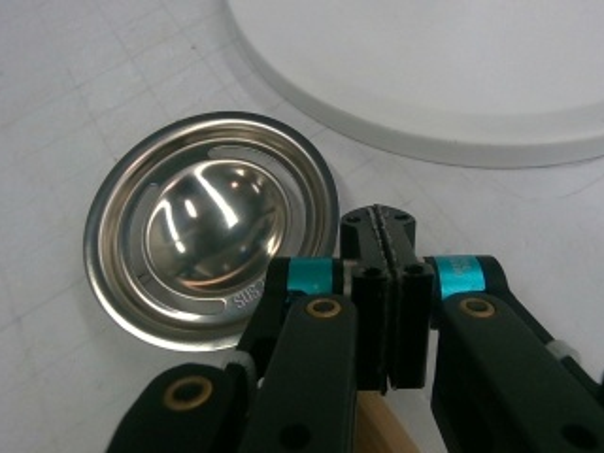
As the crow flies, the white hook stand at (499, 65) to the small steel ladle bowl at (206, 227) is 10.4 centimetres.
Ranking the spot at pixel (159, 95) and the white hook stand at (499, 65) by depth, the farther comes out as the spot at pixel (159, 95).
The z-distance from the camera to the small steel ladle bowl at (206, 227) is 12.1 centimetres.
Along the camera's viewing axis, the spot at pixel (97, 385) is 11.8 centimetres out.
Seen from the camera, the spot at pixel (421, 67) lies at a depth of 13.1 centimetres.
From the look of it, the spot at pixel (72, 289) is 13.2 centimetres from the camera.
Ranking the spot at pixel (68, 316) and the spot at pixel (25, 23) by depth, the farther comes out as the spot at pixel (25, 23).
